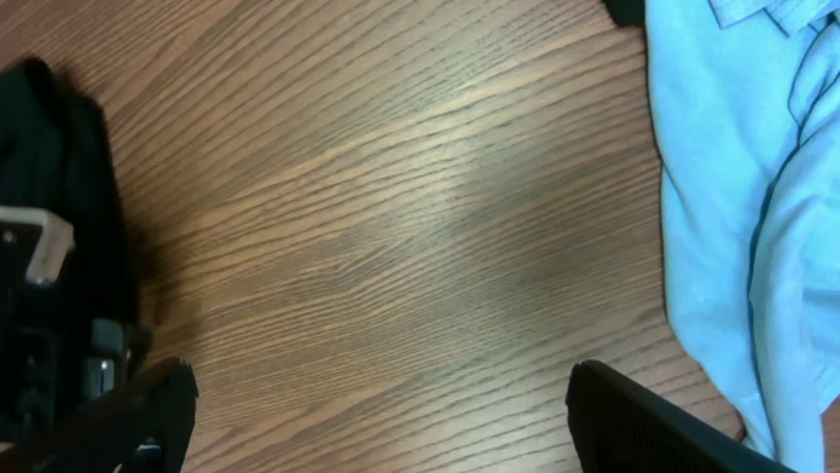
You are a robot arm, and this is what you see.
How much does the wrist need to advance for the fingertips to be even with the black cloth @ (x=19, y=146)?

The black cloth @ (x=19, y=146) is 10.5 in ahead.

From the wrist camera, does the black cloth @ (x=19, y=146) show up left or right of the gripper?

The black cloth @ (x=19, y=146)? left.

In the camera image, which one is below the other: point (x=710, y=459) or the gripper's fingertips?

Point (x=710, y=459) appears below the gripper's fingertips in the camera image.

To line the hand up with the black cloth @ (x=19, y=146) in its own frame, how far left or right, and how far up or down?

Go 11.0 in to the left and 1.1 in down.

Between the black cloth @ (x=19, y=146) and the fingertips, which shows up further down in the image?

In the image, the fingertips appear further down.

